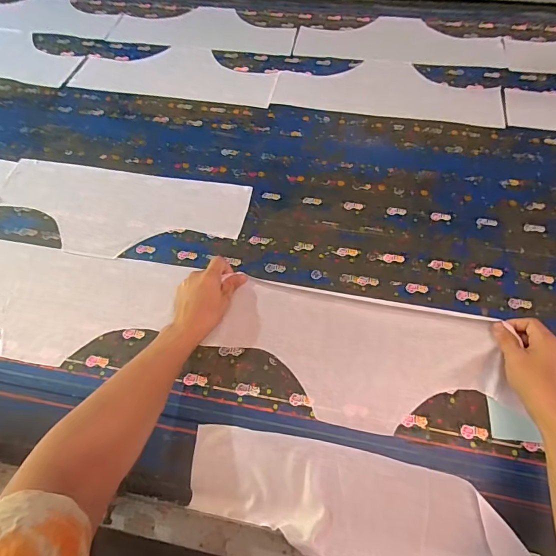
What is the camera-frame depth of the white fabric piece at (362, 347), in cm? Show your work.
Edge pixels: (204, 342), (515, 395)
Real size parallel to the image plane ~ 44.3 cm
Size in pixels = sqrt((515 - 204)**2 + (395 - 342)**2) = 315 px
Focal length ~ 380 px
Depth = focal length * real size / size in pixels = 380 * 44.3 / 315 = 53.4 cm
